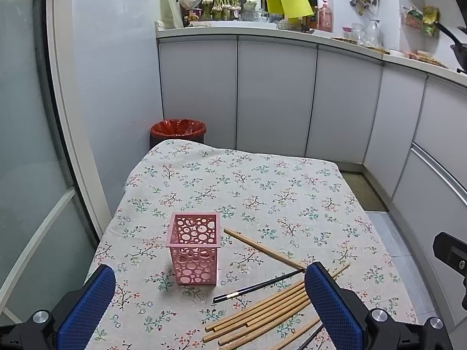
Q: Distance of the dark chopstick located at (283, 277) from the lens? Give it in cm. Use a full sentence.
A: Seen from the camera, the dark chopstick located at (283, 277) lies at a depth of 38.4 cm.
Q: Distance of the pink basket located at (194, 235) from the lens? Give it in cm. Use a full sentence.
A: Seen from the camera, the pink basket located at (194, 235) lies at a depth of 40.2 cm.
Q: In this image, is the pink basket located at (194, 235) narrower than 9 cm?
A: yes
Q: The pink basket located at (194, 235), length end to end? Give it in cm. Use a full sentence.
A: The real-world length of the pink basket located at (194, 235) comes to approximately 11.7 cm.
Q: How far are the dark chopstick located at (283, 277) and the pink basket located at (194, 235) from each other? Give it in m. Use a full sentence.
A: The dark chopstick located at (283, 277) and the pink basket located at (194, 235) are 0.172 m apart.
